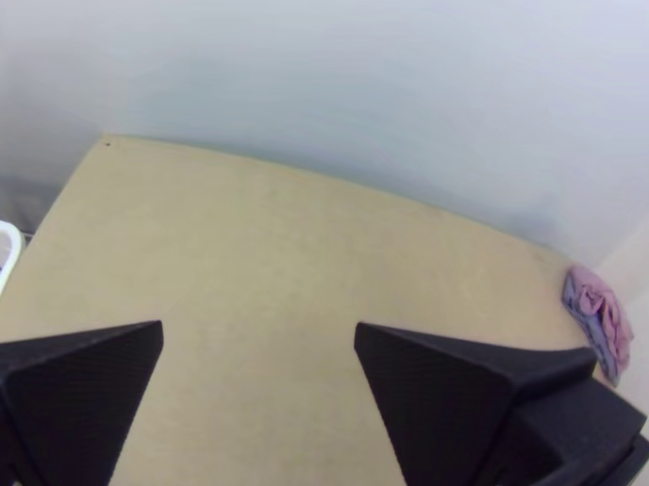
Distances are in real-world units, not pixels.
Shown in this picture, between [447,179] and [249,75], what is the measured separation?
391mm

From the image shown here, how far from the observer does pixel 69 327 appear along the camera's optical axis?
0.26 metres

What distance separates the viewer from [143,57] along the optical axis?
1.170 ft

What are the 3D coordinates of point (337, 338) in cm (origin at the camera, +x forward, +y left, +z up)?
(36.3, -1.7, -10.9)

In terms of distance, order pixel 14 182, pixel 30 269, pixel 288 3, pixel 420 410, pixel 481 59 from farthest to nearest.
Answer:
pixel 14 182, pixel 481 59, pixel 288 3, pixel 30 269, pixel 420 410

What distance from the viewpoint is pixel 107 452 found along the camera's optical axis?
5.5cm

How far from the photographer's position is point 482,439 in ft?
0.17

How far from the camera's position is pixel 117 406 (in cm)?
6.4

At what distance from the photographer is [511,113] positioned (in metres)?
0.46

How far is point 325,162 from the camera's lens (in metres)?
0.54

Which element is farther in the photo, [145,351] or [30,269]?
[30,269]

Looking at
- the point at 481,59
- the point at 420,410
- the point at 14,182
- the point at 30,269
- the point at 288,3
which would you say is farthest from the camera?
the point at 14,182

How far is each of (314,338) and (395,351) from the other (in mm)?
279

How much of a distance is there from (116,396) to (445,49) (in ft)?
1.67

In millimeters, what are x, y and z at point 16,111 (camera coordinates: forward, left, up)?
(355, 543, 255)

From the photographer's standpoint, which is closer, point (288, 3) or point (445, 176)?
point (288, 3)

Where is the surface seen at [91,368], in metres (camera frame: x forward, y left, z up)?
(0.054, 0.050, -0.028)

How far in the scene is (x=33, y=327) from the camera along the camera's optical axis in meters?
0.24

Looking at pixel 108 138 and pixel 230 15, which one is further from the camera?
pixel 108 138

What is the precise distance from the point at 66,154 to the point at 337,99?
502 mm

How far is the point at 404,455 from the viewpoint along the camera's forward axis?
7.6 centimetres

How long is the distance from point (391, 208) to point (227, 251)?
0.28 m

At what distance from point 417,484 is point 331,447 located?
26.3 cm
